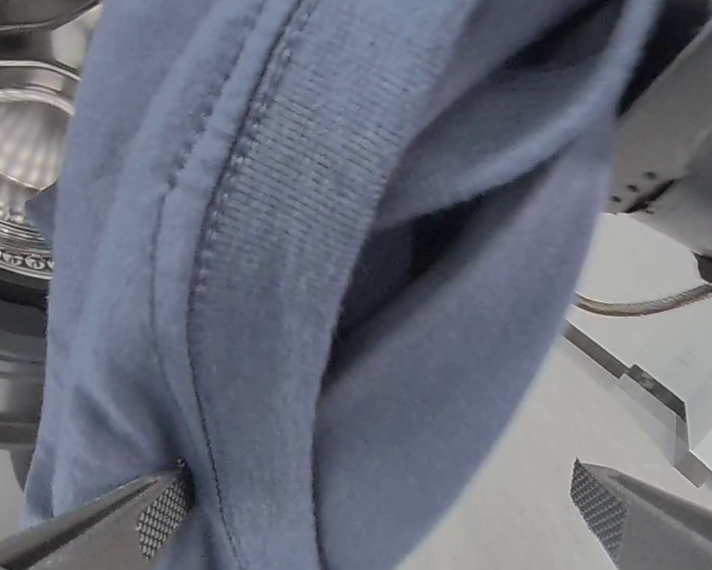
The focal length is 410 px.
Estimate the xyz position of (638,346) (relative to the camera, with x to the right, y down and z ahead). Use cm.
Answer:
(164.9, 37.7, 204.6)

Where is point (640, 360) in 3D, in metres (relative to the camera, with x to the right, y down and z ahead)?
(1.694, 0.465, 2.082)

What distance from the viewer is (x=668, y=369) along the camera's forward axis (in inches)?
78.67

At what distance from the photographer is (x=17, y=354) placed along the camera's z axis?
0.20 meters

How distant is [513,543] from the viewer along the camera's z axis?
0.66 m

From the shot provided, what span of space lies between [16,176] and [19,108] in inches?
2.91

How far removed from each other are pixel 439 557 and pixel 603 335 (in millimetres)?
2083

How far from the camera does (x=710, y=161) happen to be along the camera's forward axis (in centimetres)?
6.7

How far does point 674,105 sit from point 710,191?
0.03 m

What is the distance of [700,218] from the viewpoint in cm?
7.7

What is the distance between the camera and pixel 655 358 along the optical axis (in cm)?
203.6

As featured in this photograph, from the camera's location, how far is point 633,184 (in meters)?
0.08

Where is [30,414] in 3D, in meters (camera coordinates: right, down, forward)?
(-0.215, 0.087, 0.220)

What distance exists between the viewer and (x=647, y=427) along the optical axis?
61.59 inches

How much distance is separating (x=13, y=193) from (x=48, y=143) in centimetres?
6.7

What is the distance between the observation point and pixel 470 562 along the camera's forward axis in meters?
0.58
